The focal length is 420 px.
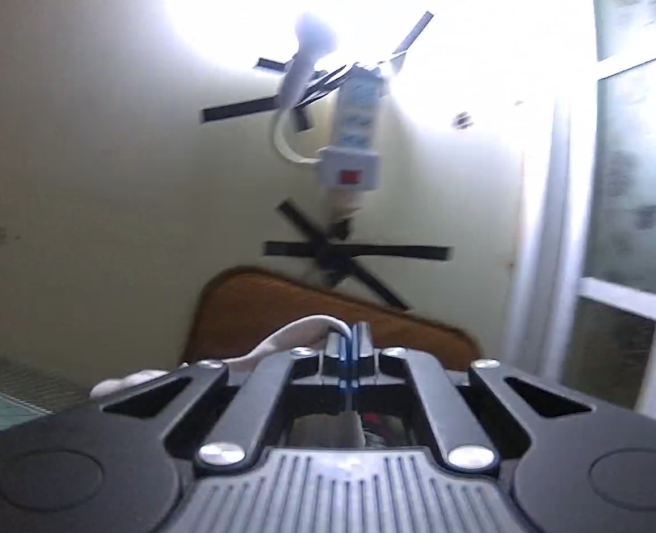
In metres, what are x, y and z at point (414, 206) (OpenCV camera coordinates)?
(0.135, -0.094, 0.651)

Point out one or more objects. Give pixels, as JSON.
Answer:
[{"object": "power strip", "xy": [353, 135]}, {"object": "garment", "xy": [293, 330]}]

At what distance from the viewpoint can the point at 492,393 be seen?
7.6 cm

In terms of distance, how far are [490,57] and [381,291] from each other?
0.400 meters

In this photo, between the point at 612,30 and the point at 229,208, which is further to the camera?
the point at 229,208

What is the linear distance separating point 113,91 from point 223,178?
265 mm

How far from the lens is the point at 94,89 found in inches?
24.32

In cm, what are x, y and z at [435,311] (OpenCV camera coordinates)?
(17.5, 7.3, 67.4)

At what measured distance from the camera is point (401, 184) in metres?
0.646

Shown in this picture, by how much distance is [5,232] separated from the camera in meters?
0.636

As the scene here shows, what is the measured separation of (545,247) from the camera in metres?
0.593

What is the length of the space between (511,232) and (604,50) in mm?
333

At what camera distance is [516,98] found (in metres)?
0.559

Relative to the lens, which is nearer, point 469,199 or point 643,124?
point 643,124

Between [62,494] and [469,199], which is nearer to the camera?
[62,494]

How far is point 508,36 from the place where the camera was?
0.523 metres

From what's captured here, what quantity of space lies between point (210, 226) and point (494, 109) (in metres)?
0.478

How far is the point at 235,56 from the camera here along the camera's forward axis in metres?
0.624
